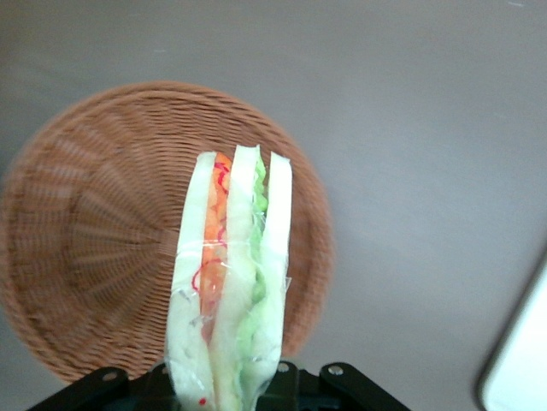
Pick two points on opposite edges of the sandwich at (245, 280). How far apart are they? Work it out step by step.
Actual size ≈ 3.7 cm
Edge pixels: (174, 272), (287, 286)
Size in the image = √((287 - 174)² + (286 - 272)²) = 114 px
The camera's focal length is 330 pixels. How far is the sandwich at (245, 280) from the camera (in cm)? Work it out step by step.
Depth = focal length × actual size / size in the image = 330 × 3.7 / 114 = 10.7 cm
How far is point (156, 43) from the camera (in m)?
0.333
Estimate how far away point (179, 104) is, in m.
0.300
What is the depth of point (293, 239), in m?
0.329
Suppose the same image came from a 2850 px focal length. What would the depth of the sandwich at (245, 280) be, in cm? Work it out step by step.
Depth = focal length × actual size / size in the image = 2850 × 3.7 / 114 = 92.5 cm
